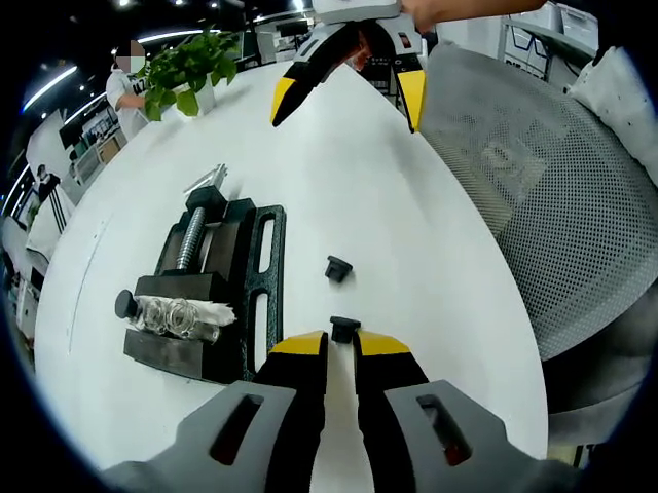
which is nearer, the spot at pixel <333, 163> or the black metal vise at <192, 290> the black metal vise at <192, 290>
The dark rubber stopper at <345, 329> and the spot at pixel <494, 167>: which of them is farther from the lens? the spot at pixel <494, 167>
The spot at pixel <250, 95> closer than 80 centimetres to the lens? yes
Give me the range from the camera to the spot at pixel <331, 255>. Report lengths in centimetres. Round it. 16 centimetres
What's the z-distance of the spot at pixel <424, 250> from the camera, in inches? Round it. 6 inches
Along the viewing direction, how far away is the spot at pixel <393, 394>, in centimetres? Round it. 5 centimetres
